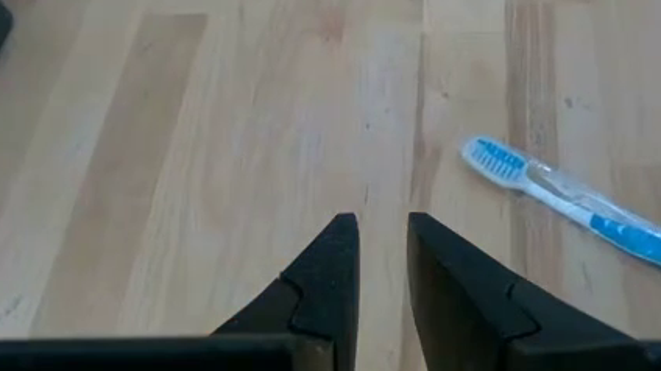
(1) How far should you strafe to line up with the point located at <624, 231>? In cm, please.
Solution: Probably 12.1 cm to the right.
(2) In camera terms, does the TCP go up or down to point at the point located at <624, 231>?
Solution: Down, toward the point located at <624, 231>.
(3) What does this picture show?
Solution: A blue and white toothbrush in clear plastic lies on a light wooden surface, with a black gripper's jaws in the foreground.
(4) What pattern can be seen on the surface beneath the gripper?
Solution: Wood grain in plank-like strips
